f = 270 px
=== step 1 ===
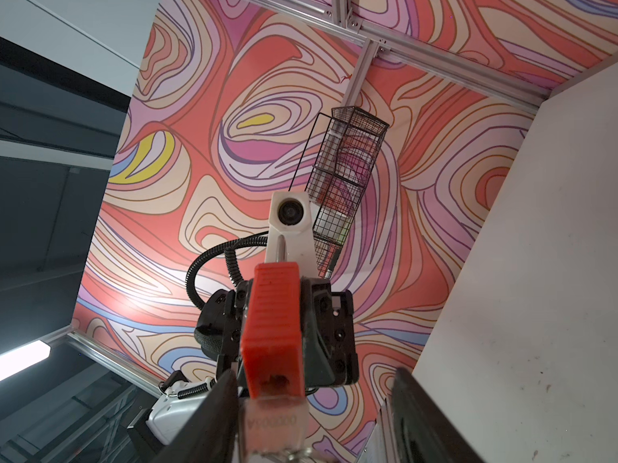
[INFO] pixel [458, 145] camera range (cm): 62.5
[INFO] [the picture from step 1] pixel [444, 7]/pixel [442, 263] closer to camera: pixel [444, 7]
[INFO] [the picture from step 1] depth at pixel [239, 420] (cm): 9.1
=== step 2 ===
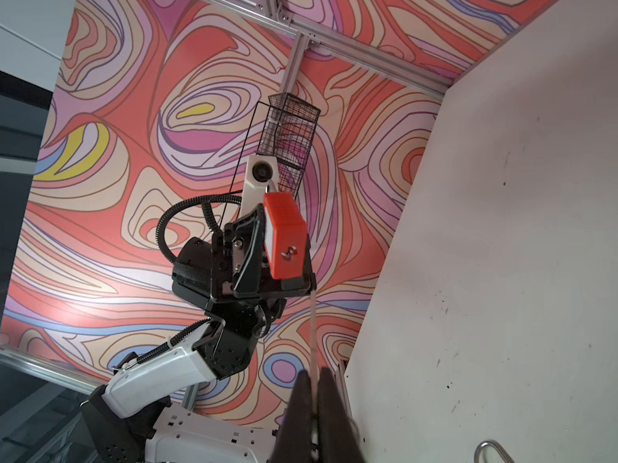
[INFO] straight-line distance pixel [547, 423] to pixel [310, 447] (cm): 24.4
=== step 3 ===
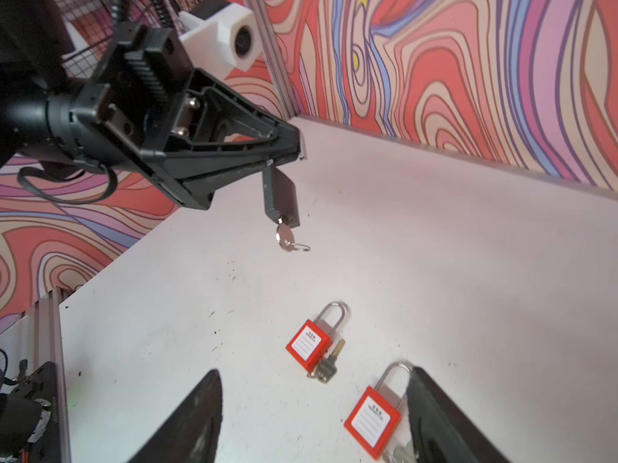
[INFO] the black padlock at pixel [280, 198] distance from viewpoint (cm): 16.5
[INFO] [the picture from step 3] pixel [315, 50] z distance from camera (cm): 63.0
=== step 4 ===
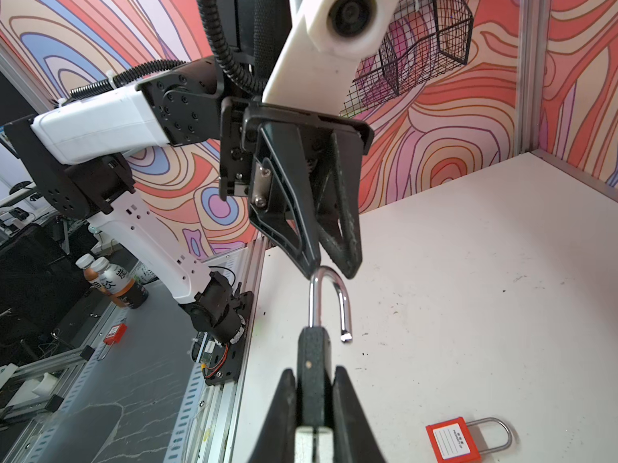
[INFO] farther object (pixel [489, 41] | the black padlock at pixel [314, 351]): pixel [489, 41]
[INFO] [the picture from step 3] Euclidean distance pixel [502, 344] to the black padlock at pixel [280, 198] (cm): 29.1
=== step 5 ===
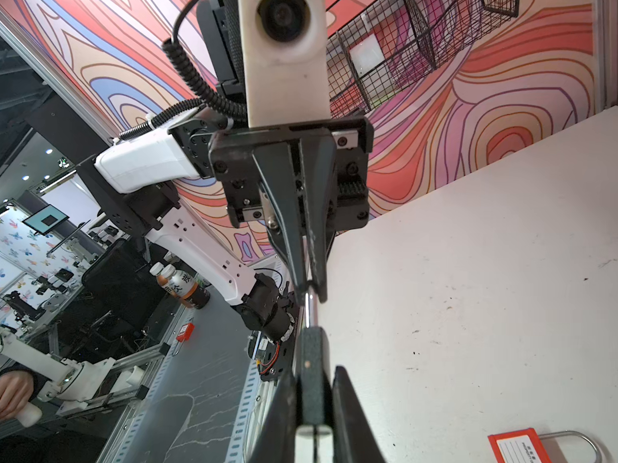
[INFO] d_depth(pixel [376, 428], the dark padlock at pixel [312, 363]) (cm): 28.2
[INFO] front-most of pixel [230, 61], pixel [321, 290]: pixel [321, 290]
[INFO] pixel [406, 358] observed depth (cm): 41.6
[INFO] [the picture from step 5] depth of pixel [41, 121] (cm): 71.6
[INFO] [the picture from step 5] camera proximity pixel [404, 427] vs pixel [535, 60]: pixel [404, 427]
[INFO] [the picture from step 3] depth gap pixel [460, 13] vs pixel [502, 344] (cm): 9.9
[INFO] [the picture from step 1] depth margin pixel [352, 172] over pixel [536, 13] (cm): 22.2
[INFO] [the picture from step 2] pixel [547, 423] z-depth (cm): 20.3
